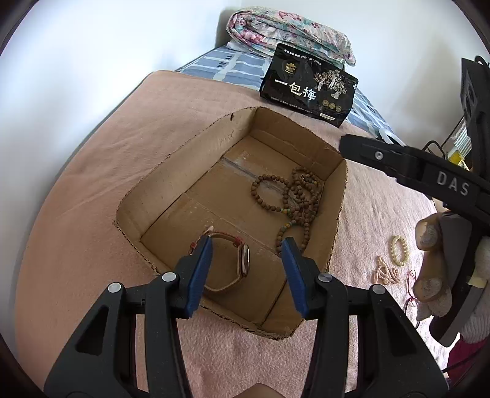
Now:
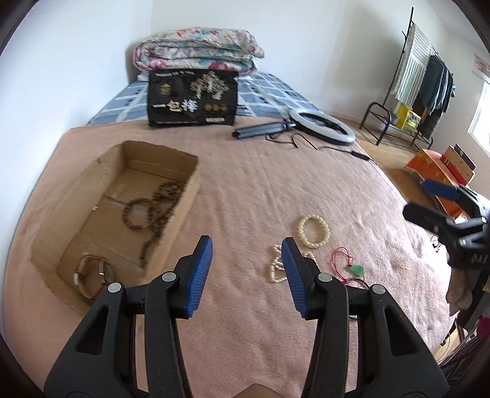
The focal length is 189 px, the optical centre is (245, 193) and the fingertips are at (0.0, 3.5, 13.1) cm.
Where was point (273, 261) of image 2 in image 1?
[377, 269]
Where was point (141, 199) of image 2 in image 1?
[275, 177]
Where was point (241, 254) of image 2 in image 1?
[359, 258]
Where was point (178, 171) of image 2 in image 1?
[311, 160]
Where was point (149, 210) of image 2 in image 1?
[284, 192]
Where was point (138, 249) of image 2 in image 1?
[273, 235]
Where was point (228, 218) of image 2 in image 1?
[349, 221]
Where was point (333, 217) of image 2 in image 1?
[410, 243]
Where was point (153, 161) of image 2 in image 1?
[287, 140]
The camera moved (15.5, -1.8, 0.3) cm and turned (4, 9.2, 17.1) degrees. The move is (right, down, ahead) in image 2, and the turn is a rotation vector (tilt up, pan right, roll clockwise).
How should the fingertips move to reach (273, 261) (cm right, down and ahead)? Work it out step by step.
Same point in image 1: (377, 269)
Lens distortion: too large to triangulate
Estimated depth ≈ 24.2 cm
Right of the camera ≈ 3.7 cm
Down from the camera ≈ 9.2 cm
Offset = (right, down, depth) - fingertips = (3.7, 9.2, 24.2) - (0.0, 3.5, 13.1) = (3.7, 5.7, 11.1) cm
Between the fingers? no
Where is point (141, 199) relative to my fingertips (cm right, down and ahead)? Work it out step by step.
Same point in image 1: (275, 177)
Lens distortion: too large to triangulate
Estimated depth ≈ 26.0 cm
Right of the camera ≈ -16.2 cm
Down from the camera ≈ 1.0 cm
Offset = (right, down, depth) - fingertips = (-16.2, 1.0, 26.0) - (0.0, 3.5, 13.1) = (-16.2, -2.5, 12.9) cm
Between the fingers? no
